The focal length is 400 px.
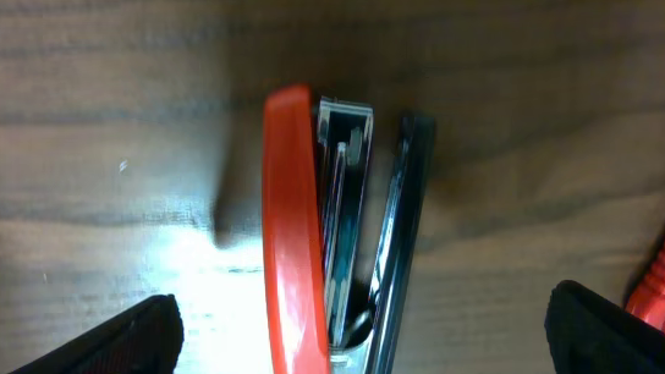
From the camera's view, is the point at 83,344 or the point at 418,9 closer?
the point at 83,344

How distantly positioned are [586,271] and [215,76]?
0.13 meters

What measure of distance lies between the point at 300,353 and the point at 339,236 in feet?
0.11

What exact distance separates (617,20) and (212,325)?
0.482 ft

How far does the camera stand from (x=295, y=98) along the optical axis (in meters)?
0.09

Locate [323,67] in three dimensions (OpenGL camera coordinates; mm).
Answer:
(-2, 31, -104)

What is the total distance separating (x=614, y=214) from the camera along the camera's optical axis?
117mm

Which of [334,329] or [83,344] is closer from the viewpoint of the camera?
[83,344]

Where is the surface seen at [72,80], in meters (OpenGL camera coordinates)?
(-0.068, 0.028, -0.105)

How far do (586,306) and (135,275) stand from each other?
121 millimetres

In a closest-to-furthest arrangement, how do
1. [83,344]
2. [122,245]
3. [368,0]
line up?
1. [83,344]
2. [368,0]
3. [122,245]

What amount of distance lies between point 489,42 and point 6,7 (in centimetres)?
12.2

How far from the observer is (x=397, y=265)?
10.6cm

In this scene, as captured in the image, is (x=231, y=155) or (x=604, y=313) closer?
(x=604, y=313)

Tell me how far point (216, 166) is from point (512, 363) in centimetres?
11.8

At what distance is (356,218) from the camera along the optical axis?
100 millimetres

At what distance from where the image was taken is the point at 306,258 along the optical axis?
0.318 ft

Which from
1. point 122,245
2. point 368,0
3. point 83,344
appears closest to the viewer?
point 83,344

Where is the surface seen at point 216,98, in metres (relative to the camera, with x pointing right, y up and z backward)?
(-0.031, 0.024, -0.107)

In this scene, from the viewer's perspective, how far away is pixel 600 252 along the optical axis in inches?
4.76

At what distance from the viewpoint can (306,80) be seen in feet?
0.34

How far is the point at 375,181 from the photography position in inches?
4.46

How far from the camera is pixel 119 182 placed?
114 mm
